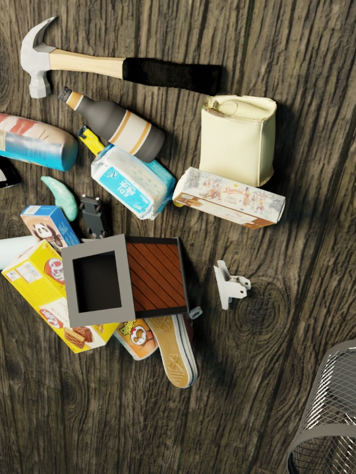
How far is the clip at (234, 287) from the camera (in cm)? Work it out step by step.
Endpoints: (218, 259), (228, 309)
Actual size ≈ 9.2 cm
Size in pixels = √((228 - 218)² + (309 - 259)²) = 51 px
Focal length ≈ 600 px
Depth = focal length × actual size / size in pixels = 600 × 9.2 / 51 = 108.2 cm
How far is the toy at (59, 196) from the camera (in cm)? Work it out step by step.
Endpoints: (42, 176), (77, 217)
Actual size ≈ 10.4 cm
Size in pixels = √((77 - 42)² + (217 - 176)²) = 54 px
Depth = focal length × actual size / size in pixels = 600 × 10.4 / 54 = 115.6 cm
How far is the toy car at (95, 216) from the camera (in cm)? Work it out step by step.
Endpoints: (85, 195), (100, 238)
Actual size ≈ 8.6 cm
Size in pixels = √((100 - 85)² + (238 - 195)²) = 46 px
Depth = focal length × actual size / size in pixels = 600 × 8.6 / 46 = 112.2 cm
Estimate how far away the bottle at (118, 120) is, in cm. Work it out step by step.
Endpoints: (59, 94), (161, 149)
Actual size ≈ 18.4 cm
Size in pixels = √((161 - 59)² + (149 - 94)²) = 116 px
Depth = focal length × actual size / size in pixels = 600 × 18.4 / 116 = 95.2 cm
